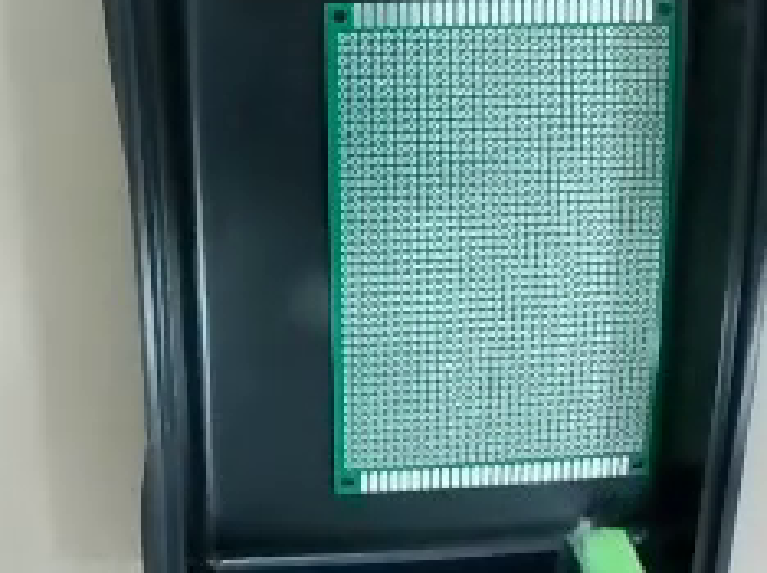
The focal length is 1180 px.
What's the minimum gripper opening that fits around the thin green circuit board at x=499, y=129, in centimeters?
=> approximately 7.9 centimeters
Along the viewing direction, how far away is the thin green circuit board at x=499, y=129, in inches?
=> approximately 10.1 inches
